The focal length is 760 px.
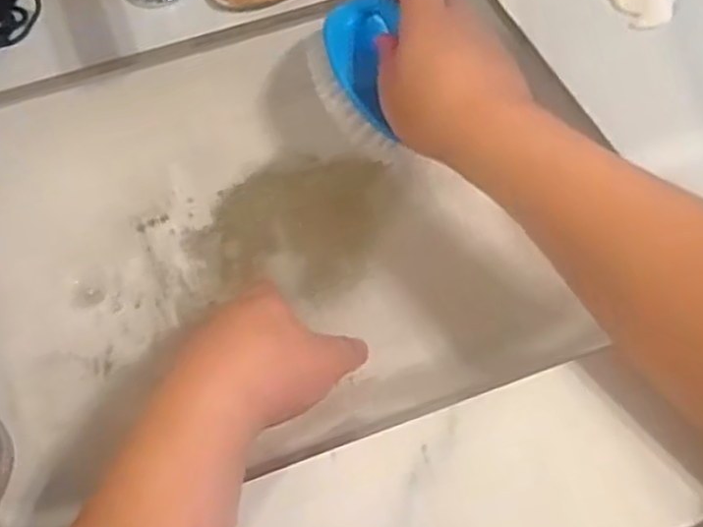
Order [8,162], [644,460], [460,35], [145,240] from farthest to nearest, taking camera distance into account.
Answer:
[145,240] > [8,162] > [460,35] > [644,460]

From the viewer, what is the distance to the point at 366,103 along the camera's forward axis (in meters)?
0.490

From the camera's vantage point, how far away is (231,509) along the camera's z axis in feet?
1.063

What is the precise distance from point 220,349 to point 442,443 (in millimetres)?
123

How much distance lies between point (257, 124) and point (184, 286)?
14.0 centimetres

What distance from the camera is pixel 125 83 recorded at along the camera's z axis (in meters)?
0.519

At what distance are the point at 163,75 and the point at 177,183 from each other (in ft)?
0.257

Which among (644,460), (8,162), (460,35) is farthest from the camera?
(8,162)

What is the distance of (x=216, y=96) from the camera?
55.5cm

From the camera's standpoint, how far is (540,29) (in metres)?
0.542

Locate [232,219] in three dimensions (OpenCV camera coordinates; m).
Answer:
(-0.088, -0.032, 0.549)

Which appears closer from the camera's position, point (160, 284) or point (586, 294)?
point (586, 294)

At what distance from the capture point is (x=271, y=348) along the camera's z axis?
1.191ft

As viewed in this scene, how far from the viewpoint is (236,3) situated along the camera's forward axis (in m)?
0.522

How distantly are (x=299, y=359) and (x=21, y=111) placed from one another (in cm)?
26.6

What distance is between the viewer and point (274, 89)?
573 mm

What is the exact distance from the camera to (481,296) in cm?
51.5

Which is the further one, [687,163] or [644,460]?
[687,163]

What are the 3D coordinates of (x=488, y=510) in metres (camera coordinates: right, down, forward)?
(0.063, 0.116, 0.367)

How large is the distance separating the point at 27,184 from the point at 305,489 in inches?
11.03

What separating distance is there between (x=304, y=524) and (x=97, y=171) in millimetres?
289

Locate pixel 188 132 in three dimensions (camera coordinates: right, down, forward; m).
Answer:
(-0.121, -0.097, 0.549)

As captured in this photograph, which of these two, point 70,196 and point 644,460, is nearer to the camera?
point 644,460
